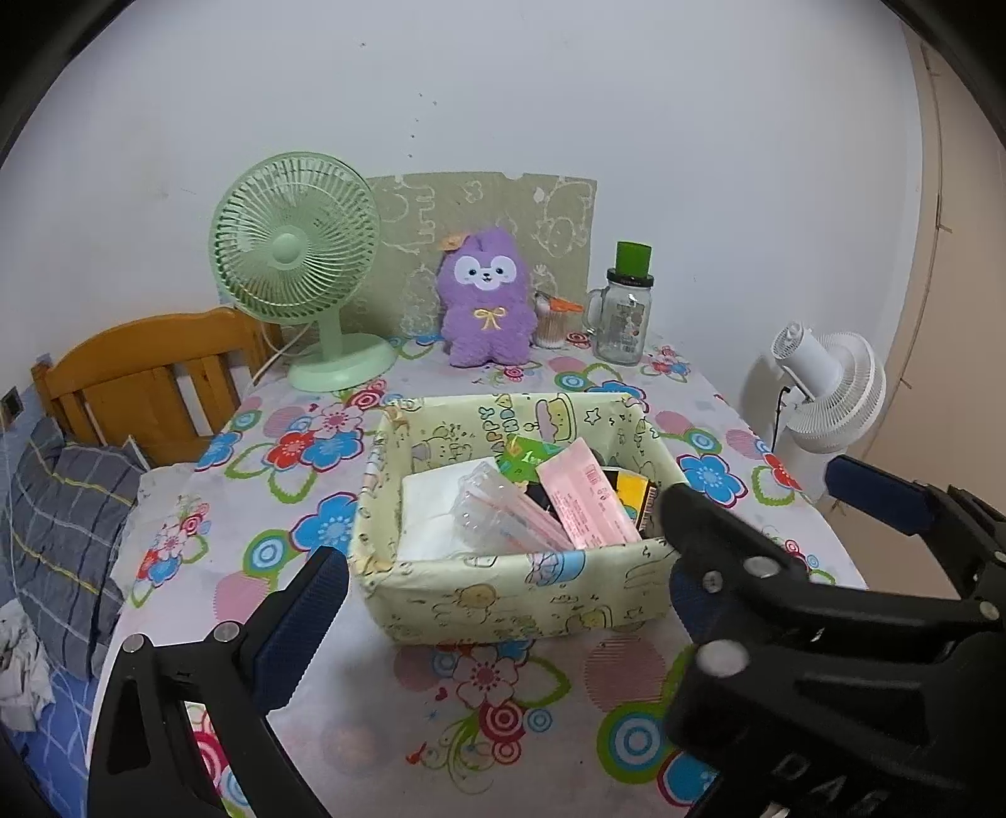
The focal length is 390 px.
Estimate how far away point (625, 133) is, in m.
0.475
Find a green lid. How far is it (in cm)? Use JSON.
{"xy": [630, 257], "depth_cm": 48.7}
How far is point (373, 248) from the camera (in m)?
0.397
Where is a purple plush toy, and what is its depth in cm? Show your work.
Location: (483, 277)
Edges: (442, 302), (528, 293)
Size in the image = √((528 - 442)² + (302 - 293)²) = 86 px
Real size ≈ 12.6 cm
Distance from the camera = focal length · real size / size in the image = 390 · 12.6 / 86 = 57.1 cm
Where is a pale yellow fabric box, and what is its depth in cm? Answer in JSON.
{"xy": [515, 594], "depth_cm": 18.3}
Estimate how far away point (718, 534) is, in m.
0.081
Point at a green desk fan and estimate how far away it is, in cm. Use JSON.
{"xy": [295, 231], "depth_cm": 32.8}
